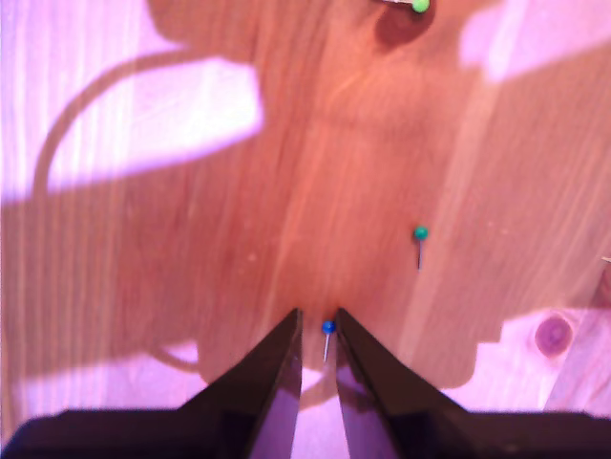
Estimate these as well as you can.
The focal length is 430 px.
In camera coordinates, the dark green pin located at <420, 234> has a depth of 12 centimetres.
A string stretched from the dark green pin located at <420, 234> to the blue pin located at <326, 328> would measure 4 centimetres.
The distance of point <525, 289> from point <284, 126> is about 9 centimetres.
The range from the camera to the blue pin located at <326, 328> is 13 centimetres.
